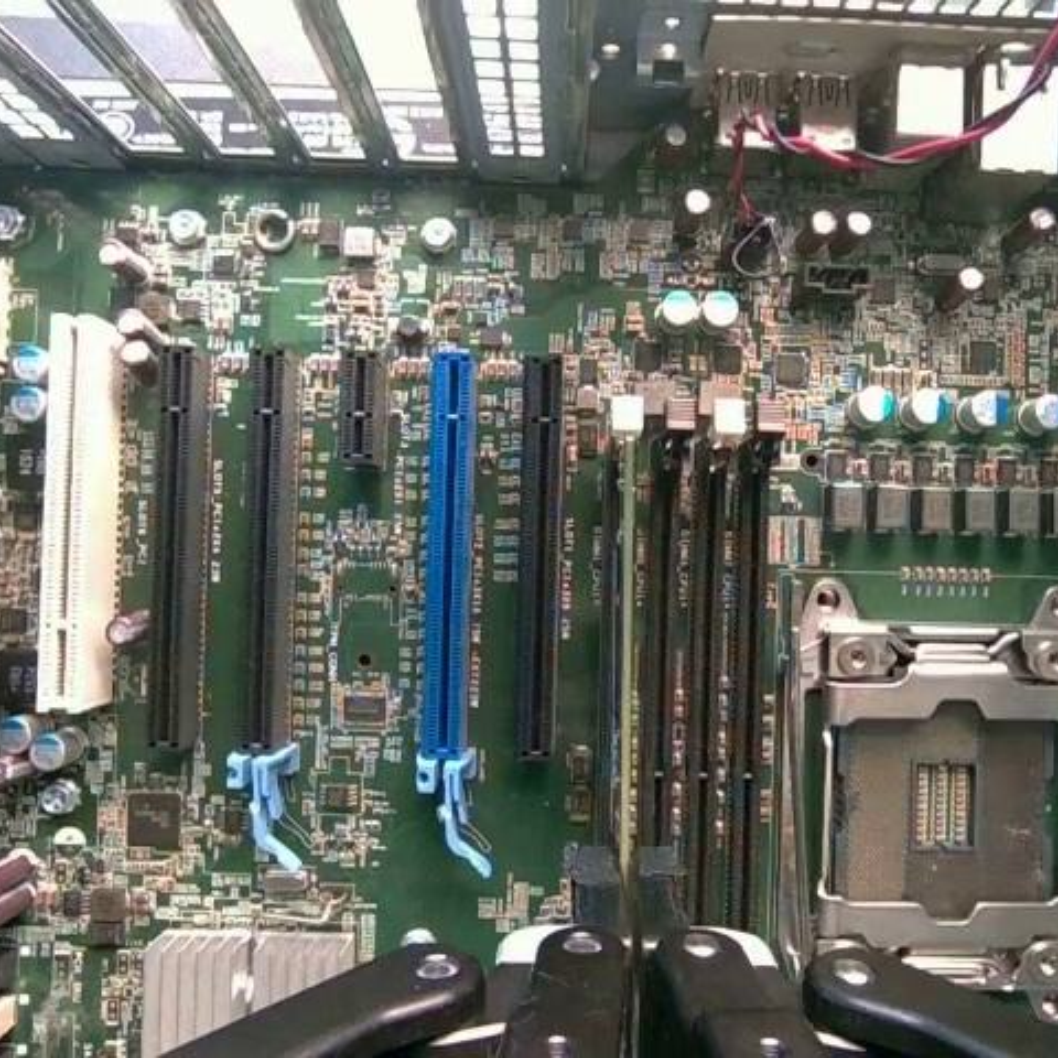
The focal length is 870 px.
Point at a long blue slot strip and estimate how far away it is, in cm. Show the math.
Pixel: (444, 754)
Edge pixels: (438, 353), (454, 854)
Apparent size = √((454 - 438)² + (854 - 353)²) = 501 px
True size ≈ 10.9 cm
Depth = focal length × true size / apparent size = 870 × 10.9 / 501 = 18.9 cm
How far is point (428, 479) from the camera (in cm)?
20.2
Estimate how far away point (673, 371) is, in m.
0.204
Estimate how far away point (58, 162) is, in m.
0.198
